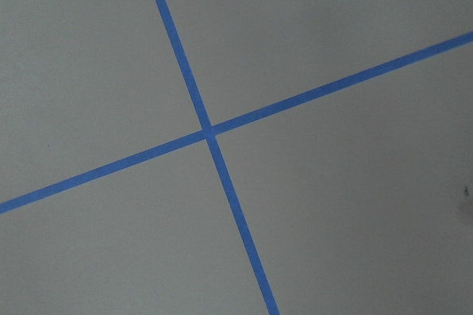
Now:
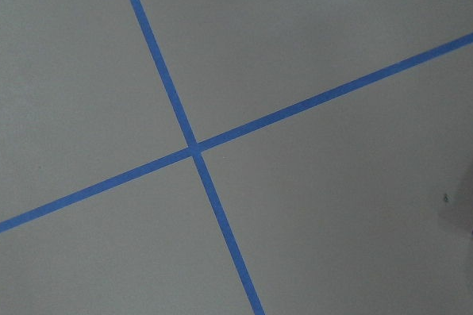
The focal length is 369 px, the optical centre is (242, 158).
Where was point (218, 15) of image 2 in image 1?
out of view
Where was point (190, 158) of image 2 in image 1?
[204, 141]
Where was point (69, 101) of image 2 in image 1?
[80, 78]
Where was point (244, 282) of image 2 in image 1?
[255, 271]
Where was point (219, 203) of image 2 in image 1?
[232, 189]
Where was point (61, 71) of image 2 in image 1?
[72, 47]
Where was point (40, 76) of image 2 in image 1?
[50, 51]
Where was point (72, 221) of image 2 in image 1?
[80, 202]
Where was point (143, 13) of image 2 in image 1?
out of view
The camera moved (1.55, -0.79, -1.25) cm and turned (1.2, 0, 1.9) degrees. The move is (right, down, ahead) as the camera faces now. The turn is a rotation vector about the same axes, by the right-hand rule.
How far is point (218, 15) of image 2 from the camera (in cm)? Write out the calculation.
Match in image 1: out of view, so can't triangulate
Depth ≈ 39.4 cm
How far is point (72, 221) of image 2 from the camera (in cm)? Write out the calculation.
Match in image 1: (80, 202)
Lens distortion: small
Without the rotation = (80, 202) rotated by (-1.2, 0, -1.9) degrees = (81, 215)
Shift in x = 81 - 72 = 9 px, too small to triangulate
Depth ≈ 38.7 cm
